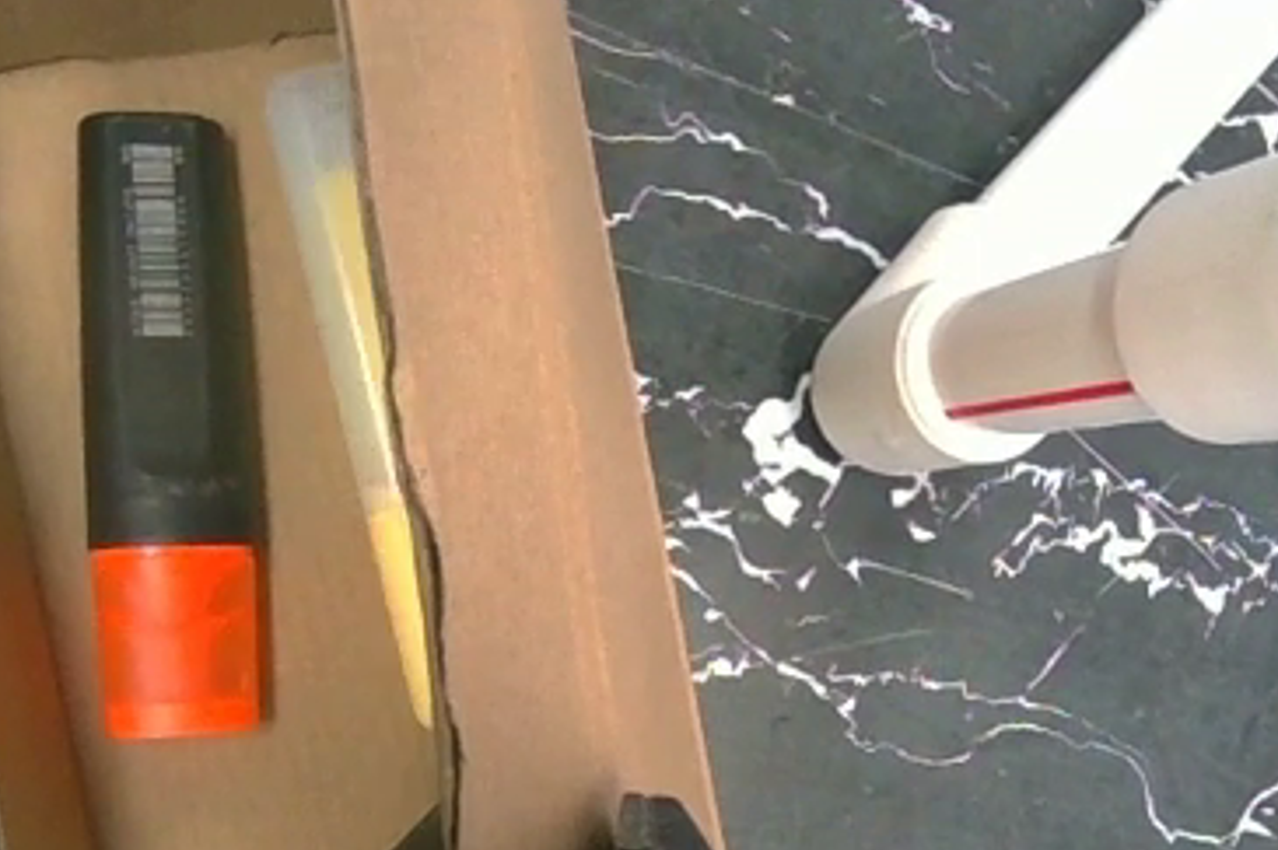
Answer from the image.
**If the camera swivels sideways, in which direction, left or right, is the box located at (x=8, y=12) lost before it is ever centred?**
right

**To spot the box located at (x=8, y=12) near the beginning of an edge-to-edge sweep of the photo, should the sweep begin at the left or right edge?**
left

